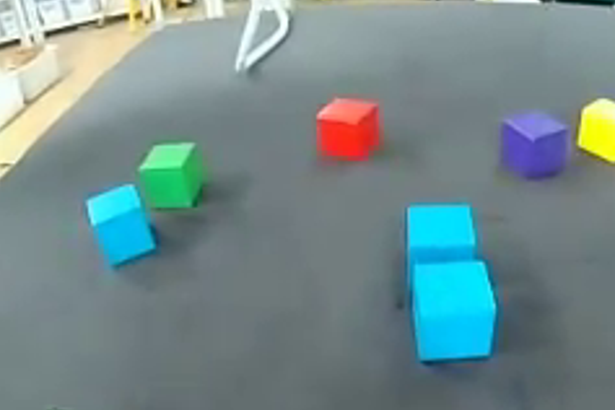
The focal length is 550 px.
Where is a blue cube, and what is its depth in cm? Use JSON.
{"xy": [452, 302], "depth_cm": 21.3}
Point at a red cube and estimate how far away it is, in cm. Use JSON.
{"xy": [349, 125], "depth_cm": 34.5}
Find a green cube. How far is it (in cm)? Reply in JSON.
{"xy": [169, 177], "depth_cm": 31.6}
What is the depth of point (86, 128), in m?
0.441
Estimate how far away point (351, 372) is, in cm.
22.5
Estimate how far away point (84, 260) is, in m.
0.292
